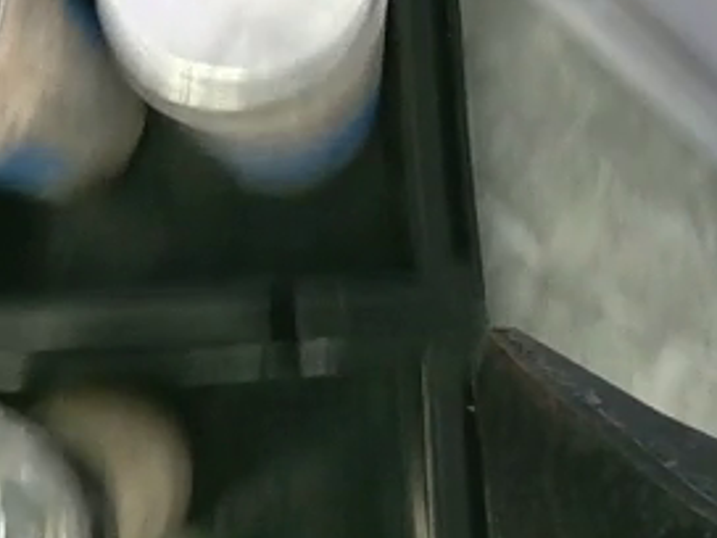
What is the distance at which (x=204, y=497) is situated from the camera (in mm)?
348

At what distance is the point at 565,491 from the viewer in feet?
0.382

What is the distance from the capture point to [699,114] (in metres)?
0.347

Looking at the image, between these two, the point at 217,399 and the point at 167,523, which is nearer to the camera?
the point at 167,523

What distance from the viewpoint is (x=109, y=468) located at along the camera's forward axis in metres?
0.277

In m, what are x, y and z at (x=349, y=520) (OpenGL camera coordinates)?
(-0.004, -0.082, -0.345)

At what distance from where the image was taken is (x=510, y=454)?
0.453ft

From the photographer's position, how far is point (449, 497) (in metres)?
0.305

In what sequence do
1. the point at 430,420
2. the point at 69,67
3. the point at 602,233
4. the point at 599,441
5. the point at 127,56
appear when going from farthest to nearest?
the point at 602,233
the point at 430,420
the point at 69,67
the point at 127,56
the point at 599,441

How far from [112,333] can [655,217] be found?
17.8 centimetres

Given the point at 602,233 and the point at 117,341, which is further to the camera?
the point at 602,233

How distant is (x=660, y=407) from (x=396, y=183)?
0.358 ft

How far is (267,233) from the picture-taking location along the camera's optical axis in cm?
34.9

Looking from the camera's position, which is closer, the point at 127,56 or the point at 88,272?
the point at 127,56

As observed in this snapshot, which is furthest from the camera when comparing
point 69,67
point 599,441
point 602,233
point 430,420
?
point 602,233

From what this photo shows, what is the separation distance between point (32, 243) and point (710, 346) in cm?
22.5

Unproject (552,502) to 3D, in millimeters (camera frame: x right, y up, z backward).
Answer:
(21, -26, -121)

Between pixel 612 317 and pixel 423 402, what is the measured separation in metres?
0.077

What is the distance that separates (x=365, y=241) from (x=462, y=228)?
44 millimetres

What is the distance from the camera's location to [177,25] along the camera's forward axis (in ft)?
0.660

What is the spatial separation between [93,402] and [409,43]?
5.56 inches

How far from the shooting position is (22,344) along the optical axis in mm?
272

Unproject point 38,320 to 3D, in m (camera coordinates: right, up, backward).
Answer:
(-0.086, -0.014, -0.271)
